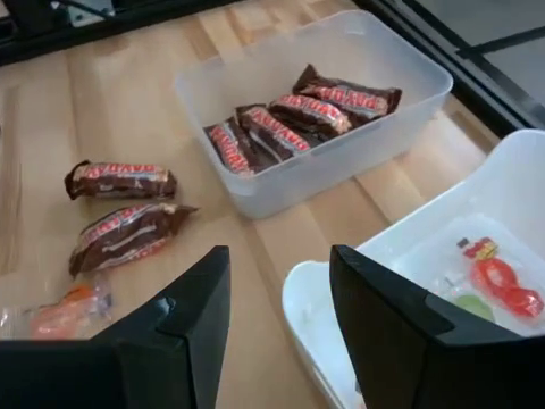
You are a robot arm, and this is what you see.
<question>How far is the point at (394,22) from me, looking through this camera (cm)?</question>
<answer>Maybe 41.3 cm.</answer>
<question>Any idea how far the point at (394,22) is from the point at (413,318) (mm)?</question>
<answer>Straight line: 426 mm.</answer>
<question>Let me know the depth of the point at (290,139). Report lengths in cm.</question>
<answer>About 30.4 cm.</answer>
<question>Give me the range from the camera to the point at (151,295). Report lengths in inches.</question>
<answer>The camera is 10.2 in from the point at (151,295).</answer>
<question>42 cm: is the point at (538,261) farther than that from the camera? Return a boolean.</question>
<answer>false</answer>
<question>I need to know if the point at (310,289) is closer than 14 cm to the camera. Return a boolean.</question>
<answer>false</answer>
